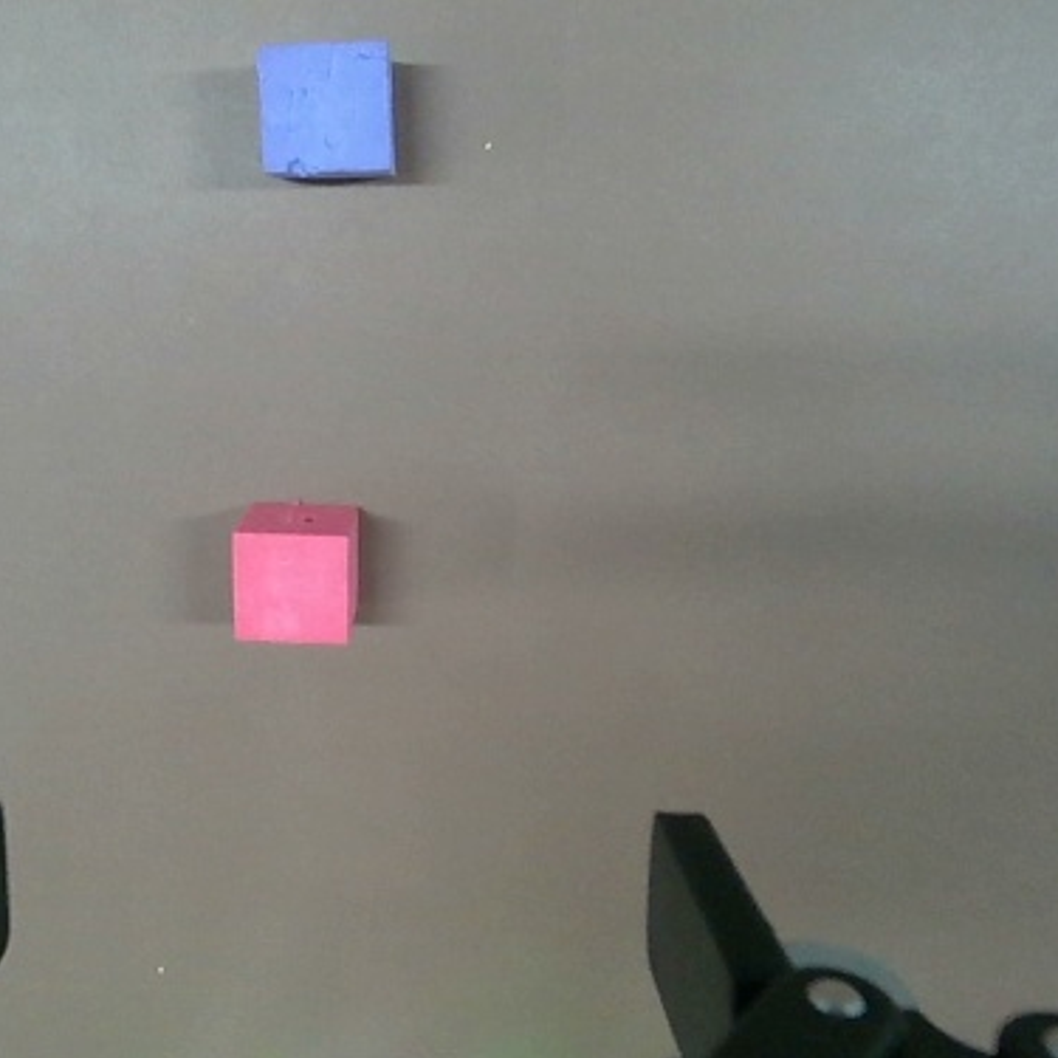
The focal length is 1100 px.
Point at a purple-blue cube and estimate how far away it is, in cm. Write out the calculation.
Location: (331, 111)
Edge pixels: (257, 114), (395, 108)
Size in pixels = √((395 - 257)² + (114 - 108)²) = 138 px
Actual size ≈ 6.5 cm
Depth = focal length × actual size / size in pixels = 1100 × 6.5 / 138 = 51.8 cm
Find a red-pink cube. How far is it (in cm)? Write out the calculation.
Location: (297, 574)
Edge pixels: (296, 503), (296, 644)
Size in pixels = 644 - 503 = 141 px
Actual size ≈ 7.7 cm
Depth = focal length × actual size / size in pixels = 1100 × 7.7 / 141 = 60.1 cm
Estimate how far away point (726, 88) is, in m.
0.562
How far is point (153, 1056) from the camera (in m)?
0.699
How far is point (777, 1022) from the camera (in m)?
0.103
